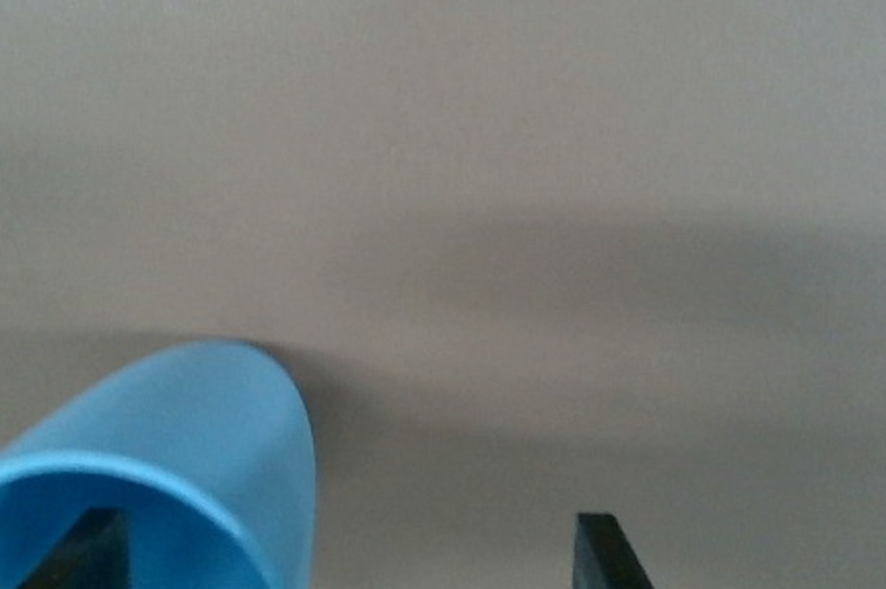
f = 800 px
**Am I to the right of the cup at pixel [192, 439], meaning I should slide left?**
Yes

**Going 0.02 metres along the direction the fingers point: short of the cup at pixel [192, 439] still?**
No

